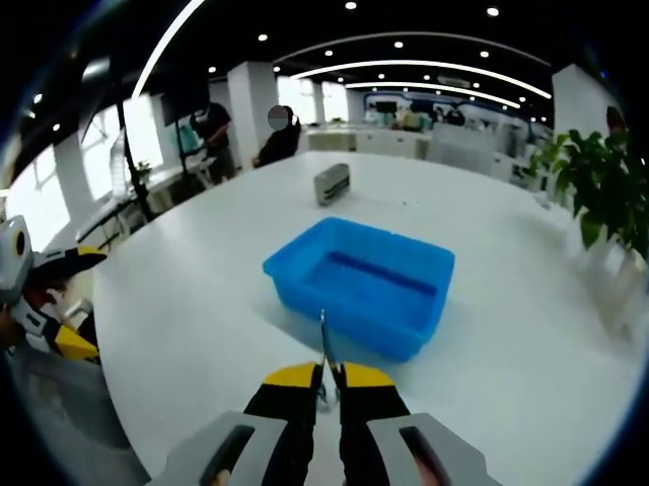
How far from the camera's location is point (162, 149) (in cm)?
275.1

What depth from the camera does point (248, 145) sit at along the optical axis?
344.4 cm

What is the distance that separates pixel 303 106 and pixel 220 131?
368.8 cm

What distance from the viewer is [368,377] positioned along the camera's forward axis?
84mm

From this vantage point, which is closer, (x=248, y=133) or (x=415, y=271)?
(x=415, y=271)

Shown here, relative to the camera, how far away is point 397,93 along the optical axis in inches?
164.17

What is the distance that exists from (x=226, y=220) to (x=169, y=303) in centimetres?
24.6

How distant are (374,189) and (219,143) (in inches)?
87.85

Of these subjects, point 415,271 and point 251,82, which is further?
point 251,82

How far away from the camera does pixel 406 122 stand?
13.567ft

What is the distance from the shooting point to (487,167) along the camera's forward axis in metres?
1.031

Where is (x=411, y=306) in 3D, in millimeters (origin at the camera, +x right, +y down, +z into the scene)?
(91, 53, 218)

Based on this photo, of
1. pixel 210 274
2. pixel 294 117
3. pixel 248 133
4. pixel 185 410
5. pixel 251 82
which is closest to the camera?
pixel 185 410

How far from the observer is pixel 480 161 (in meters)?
1.046

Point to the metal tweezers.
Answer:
(327, 344)

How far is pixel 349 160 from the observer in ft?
2.634

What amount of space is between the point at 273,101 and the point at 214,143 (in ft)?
7.148

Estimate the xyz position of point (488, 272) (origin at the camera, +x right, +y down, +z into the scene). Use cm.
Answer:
(23.1, 2.2, 24.6)
